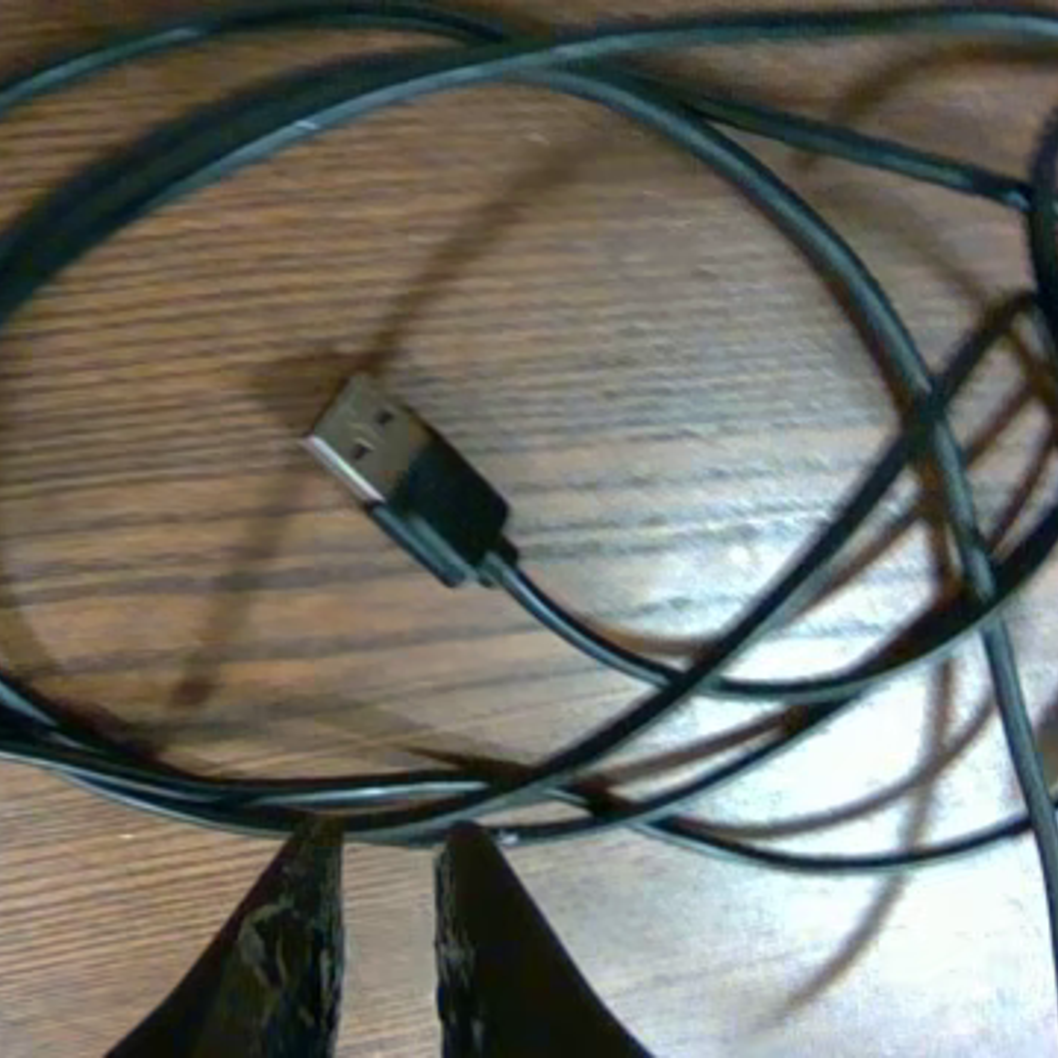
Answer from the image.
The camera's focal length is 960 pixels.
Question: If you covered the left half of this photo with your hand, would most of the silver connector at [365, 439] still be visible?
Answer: no

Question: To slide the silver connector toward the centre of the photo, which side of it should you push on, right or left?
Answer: left

